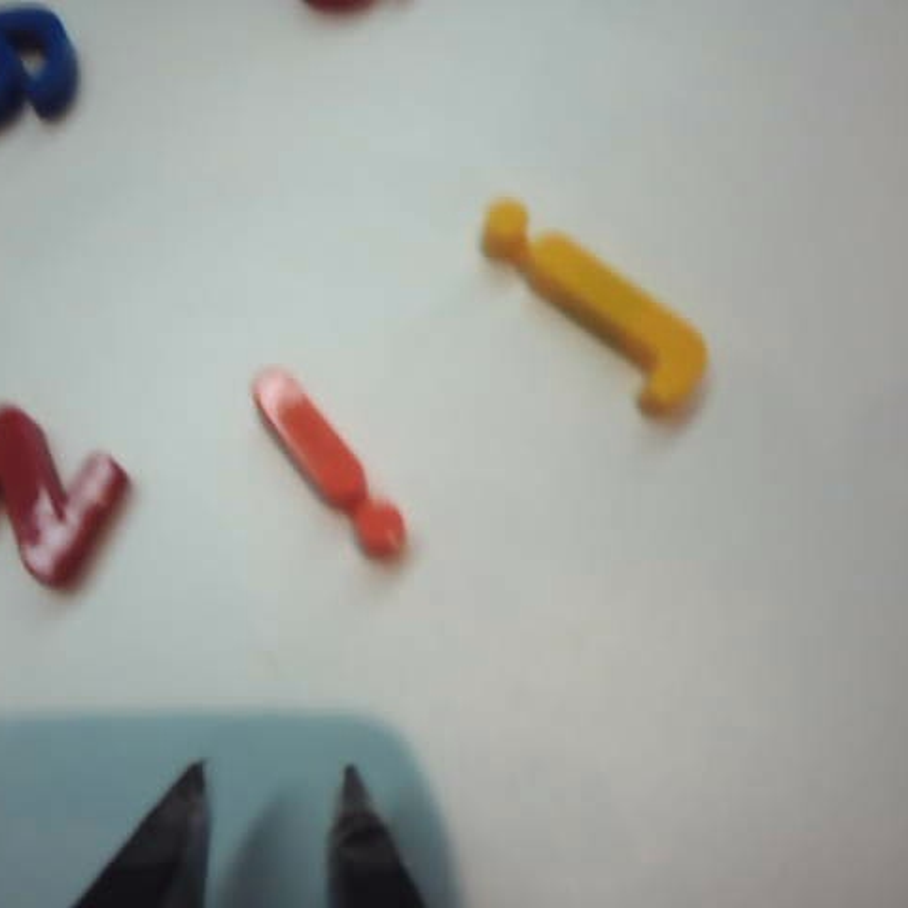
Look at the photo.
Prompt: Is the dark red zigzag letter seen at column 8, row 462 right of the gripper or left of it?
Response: Left.

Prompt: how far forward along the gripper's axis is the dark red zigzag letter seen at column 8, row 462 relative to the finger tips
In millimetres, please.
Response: 45 millimetres.

